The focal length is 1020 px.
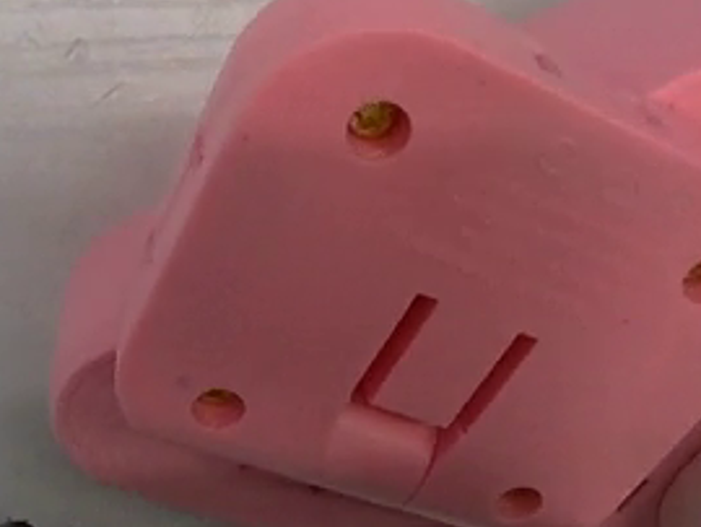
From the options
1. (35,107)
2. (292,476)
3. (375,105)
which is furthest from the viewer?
(35,107)

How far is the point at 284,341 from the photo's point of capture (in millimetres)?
106

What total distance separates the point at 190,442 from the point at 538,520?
45 mm

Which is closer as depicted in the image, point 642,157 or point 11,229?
point 642,157

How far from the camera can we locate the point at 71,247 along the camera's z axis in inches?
6.10

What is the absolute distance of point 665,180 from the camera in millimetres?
100

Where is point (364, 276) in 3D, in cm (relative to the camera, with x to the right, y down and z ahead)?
(0.1, 0.1, 10.3)

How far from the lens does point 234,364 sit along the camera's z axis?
0.107m

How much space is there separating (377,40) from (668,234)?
3.6cm

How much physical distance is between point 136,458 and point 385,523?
3.5 cm

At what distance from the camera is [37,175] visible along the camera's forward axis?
0.499 ft

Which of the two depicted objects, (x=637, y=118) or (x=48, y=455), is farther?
(x=48, y=455)

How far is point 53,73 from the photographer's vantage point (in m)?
0.152

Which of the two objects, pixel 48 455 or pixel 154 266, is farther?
pixel 48 455

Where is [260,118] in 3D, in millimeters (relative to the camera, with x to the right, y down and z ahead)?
(-8, -13, 94)

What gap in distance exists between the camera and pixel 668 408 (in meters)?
0.117

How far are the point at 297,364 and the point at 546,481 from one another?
0.036 meters

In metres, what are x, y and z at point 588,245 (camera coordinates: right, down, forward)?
(0.024, -0.002, 0.103)

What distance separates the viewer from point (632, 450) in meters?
0.120

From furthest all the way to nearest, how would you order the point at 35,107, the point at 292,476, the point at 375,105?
the point at 35,107 → the point at 292,476 → the point at 375,105

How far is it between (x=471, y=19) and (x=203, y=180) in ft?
0.097

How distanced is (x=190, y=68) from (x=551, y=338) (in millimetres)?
77

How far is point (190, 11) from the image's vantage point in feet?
0.516
